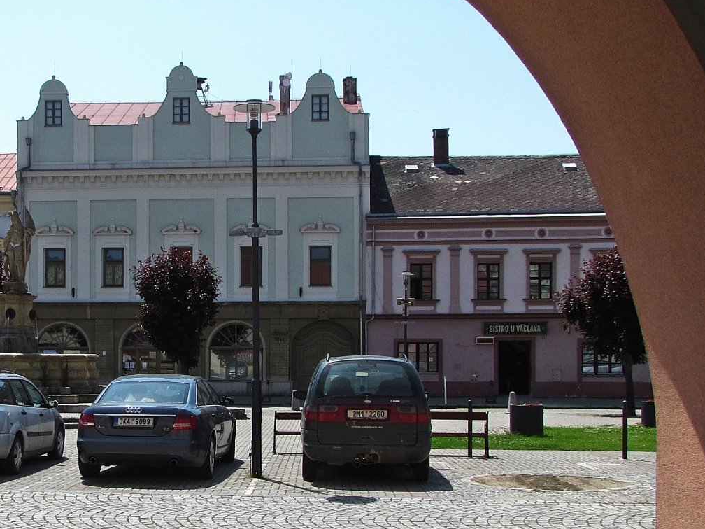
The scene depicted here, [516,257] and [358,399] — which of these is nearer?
[358,399]

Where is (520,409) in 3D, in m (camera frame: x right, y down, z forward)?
(3.54, 3.13, 22.81)

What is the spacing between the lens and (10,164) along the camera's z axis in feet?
173

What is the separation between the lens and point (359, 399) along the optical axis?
13535mm

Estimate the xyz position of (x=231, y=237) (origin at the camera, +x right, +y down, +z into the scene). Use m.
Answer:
(-5.62, -1.24, 48.42)

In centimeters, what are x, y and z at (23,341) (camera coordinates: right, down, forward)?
(-908, 209, 2794)

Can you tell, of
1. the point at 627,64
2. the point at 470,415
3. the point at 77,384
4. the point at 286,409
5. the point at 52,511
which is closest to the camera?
the point at 627,64

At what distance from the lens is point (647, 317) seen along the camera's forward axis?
12.1 ft

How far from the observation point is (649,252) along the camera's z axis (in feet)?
11.6

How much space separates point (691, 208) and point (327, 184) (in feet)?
151

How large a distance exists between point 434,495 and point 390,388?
1.65 metres

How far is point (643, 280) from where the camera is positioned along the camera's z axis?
3.65 meters

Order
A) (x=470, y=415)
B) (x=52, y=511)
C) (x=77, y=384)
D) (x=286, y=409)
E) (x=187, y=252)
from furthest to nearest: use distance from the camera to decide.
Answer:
(x=187, y=252) → (x=286, y=409) → (x=77, y=384) → (x=470, y=415) → (x=52, y=511)

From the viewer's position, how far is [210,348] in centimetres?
4728

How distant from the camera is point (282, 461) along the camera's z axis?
1683cm

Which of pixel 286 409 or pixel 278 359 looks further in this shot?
pixel 278 359

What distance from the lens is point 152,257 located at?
45.1 m

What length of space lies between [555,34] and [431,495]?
963 centimetres

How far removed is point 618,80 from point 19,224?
2676cm

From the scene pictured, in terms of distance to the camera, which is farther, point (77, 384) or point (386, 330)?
point (386, 330)

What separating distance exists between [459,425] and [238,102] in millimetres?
29624

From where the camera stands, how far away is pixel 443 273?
159 ft

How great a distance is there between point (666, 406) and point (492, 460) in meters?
14.0
